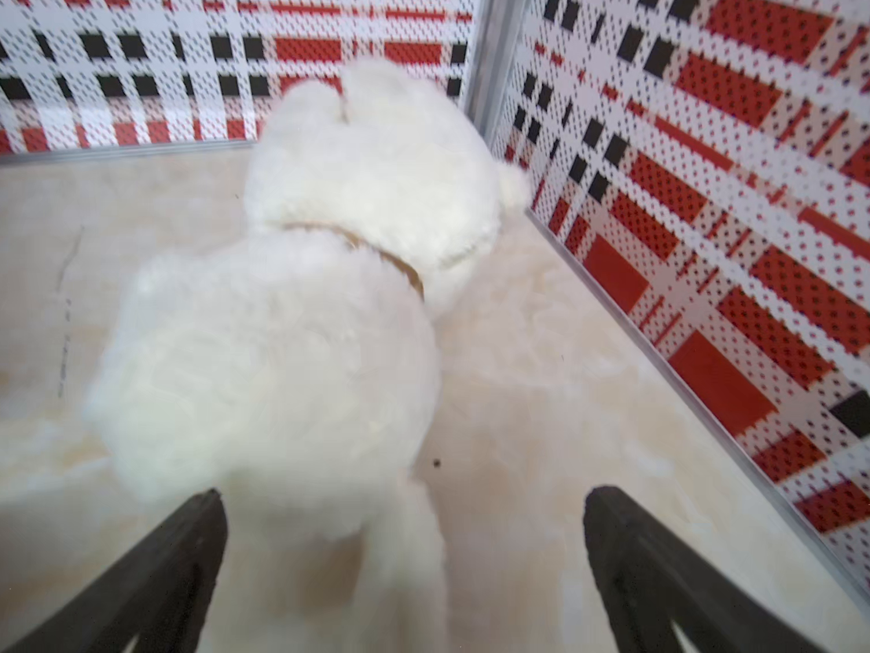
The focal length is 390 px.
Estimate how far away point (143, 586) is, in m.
0.068
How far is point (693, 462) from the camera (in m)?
0.220
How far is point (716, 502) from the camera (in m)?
0.206
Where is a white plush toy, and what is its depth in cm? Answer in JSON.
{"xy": [267, 386], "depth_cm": 11.5}
